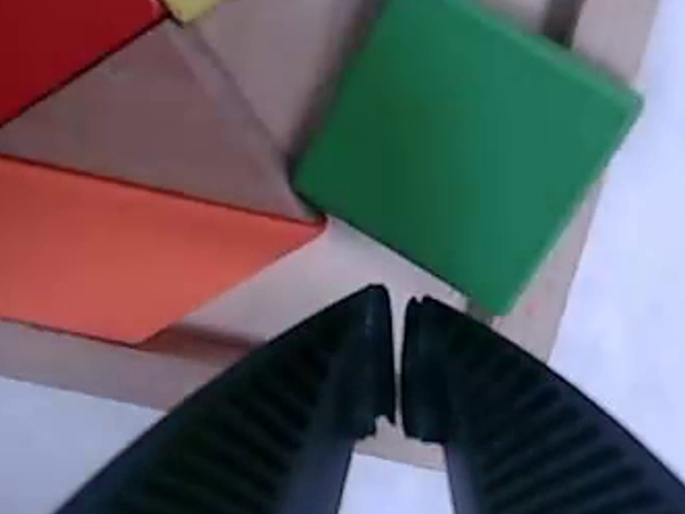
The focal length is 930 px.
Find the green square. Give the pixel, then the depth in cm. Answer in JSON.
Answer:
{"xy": [467, 141], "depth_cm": 13.2}

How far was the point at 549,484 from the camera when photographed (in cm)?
9.3

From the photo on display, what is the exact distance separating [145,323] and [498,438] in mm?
70

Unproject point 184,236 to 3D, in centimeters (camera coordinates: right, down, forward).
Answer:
(-2.4, -0.3, 14.3)

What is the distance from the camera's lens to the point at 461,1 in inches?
4.91

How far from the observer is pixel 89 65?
5.21 inches

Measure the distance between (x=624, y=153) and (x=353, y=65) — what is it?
0.044 metres

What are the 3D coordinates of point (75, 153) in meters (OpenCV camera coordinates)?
(-0.039, -0.015, 0.138)

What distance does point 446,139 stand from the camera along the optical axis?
132 millimetres

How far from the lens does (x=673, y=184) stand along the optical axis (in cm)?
14.1

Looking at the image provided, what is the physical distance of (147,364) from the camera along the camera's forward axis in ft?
0.509

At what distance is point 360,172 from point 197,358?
43mm

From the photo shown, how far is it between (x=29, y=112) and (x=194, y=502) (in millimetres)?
69

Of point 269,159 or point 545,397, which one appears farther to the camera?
point 269,159

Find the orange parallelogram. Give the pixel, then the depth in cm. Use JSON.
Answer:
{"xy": [64, 248], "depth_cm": 14.5}

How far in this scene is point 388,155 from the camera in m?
0.135

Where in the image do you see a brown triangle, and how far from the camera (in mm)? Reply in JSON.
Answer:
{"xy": [159, 114], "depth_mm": 135}

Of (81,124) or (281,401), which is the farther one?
(81,124)

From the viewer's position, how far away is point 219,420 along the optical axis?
4.10 inches
